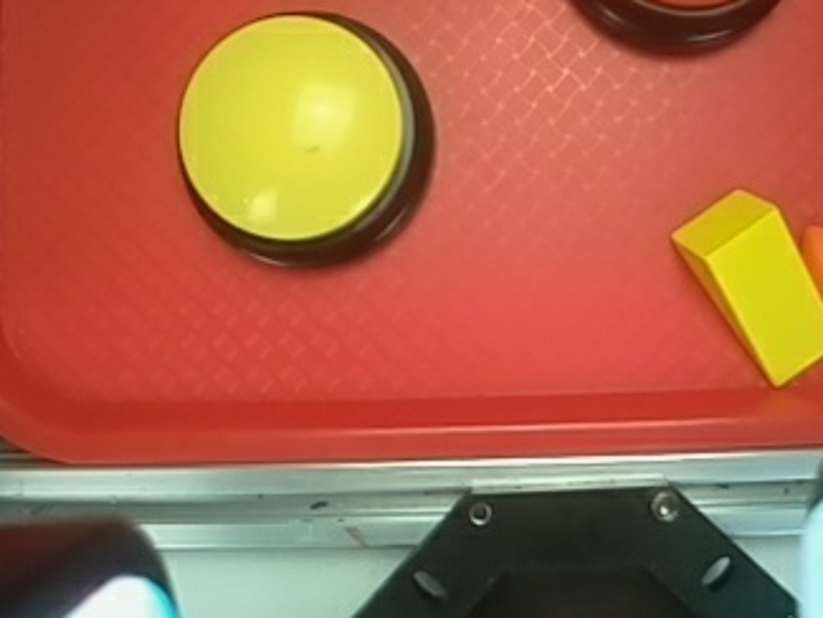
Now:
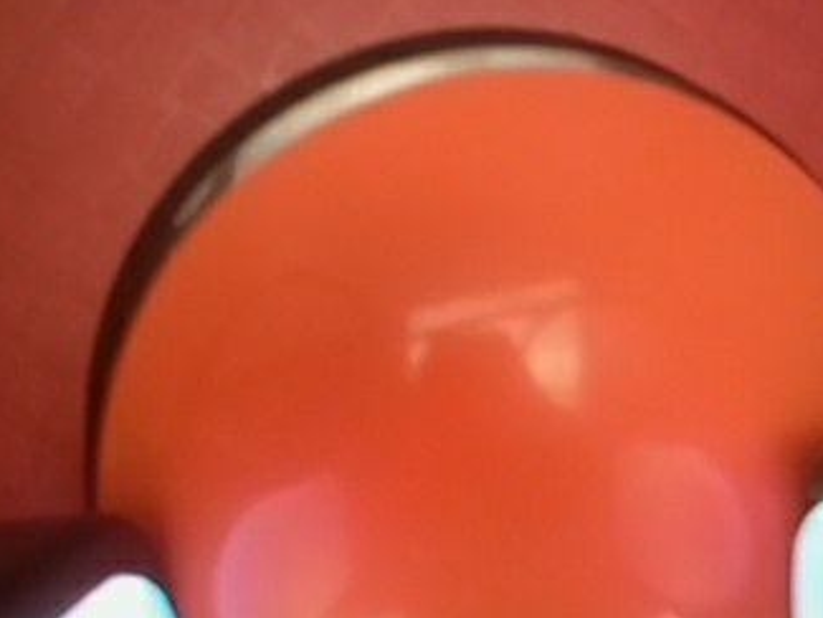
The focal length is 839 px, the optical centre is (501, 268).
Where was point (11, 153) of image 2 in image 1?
out of view
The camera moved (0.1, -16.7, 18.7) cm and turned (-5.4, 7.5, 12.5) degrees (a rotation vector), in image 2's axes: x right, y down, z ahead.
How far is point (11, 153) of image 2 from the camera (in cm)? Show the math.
Same point in image 1: out of view, so can't triangulate
Estimated depth ≈ 9.4 cm
